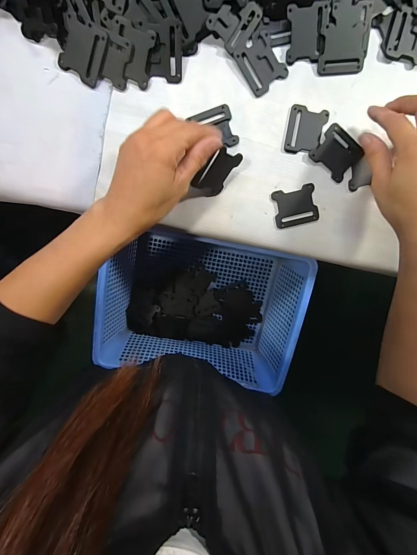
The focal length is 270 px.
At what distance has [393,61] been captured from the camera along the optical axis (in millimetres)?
304

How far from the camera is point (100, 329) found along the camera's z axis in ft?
1.348

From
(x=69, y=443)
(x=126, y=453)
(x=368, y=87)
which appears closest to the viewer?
(x=69, y=443)

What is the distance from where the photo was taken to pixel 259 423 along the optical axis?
23.9cm

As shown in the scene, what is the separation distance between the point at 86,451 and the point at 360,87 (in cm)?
43.1

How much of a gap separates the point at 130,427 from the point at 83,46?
36.0 cm

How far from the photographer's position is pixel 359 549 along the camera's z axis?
0.182 m

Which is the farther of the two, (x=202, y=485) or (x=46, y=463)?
(x=202, y=485)

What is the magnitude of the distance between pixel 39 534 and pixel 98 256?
0.190m

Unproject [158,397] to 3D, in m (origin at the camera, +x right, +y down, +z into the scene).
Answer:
(-0.043, 0.103, 0.233)

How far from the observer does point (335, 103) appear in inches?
12.09

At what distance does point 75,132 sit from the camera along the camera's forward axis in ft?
0.983

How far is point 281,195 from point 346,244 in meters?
0.100

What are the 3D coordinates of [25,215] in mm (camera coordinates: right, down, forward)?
(-438, -148, 650)

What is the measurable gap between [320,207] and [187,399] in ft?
0.842

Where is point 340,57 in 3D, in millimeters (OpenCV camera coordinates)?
(143, -239, 295)

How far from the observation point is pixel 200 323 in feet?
1.664

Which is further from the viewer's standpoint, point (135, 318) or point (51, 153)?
point (135, 318)

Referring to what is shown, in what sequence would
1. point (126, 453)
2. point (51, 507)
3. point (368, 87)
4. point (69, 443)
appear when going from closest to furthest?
point (51, 507) → point (69, 443) → point (126, 453) → point (368, 87)

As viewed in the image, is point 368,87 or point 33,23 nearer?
point 33,23

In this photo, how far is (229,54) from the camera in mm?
293

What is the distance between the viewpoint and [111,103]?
0.296 metres

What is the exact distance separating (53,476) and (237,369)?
34.5cm
